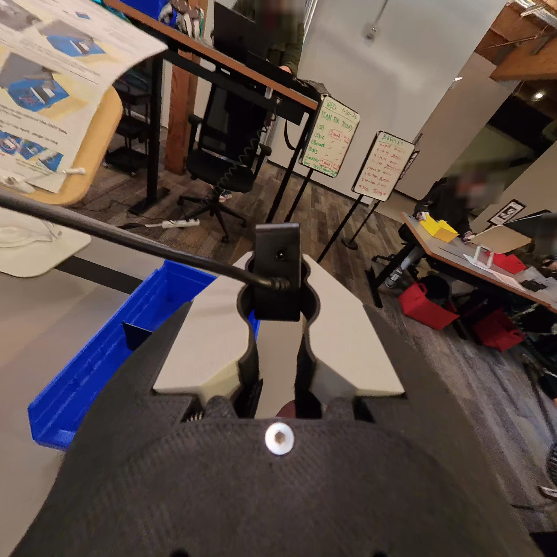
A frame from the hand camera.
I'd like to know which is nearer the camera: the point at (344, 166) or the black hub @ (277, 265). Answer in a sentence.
It looks like the black hub @ (277, 265) is nearer.
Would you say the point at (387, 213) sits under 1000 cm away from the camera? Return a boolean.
True
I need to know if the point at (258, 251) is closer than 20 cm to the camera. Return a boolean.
True
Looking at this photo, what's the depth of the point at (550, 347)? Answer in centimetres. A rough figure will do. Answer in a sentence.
The point at (550, 347) sits about 270 cm away.
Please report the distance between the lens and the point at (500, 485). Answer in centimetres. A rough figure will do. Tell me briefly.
141 cm.
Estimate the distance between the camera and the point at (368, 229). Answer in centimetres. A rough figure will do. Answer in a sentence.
I'd estimate 374 cm.
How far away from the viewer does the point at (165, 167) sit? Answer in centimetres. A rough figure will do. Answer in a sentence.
I'd say 261 cm.
